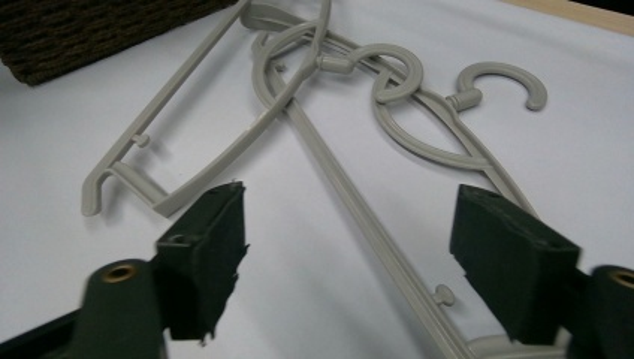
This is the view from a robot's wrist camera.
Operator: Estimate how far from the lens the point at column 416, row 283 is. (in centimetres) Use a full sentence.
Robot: In camera coordinates, the point at column 416, row 283 has a depth of 16.4 cm.
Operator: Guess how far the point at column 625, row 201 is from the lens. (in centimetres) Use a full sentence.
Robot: The z-distance from the camera to the point at column 625, row 201 is 18.5 cm.
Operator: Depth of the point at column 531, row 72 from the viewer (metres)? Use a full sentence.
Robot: The camera is separated from the point at column 531, row 72 by 0.268 m.
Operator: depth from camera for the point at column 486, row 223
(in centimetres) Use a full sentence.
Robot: From where the picture was taken, the point at column 486, row 223 is about 8.5 cm away.
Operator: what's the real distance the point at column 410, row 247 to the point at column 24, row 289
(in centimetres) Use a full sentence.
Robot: The actual distance between the point at column 410, row 247 and the point at column 24, row 289 is close to 21.5 cm.
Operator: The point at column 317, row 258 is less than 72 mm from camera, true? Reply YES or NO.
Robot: NO
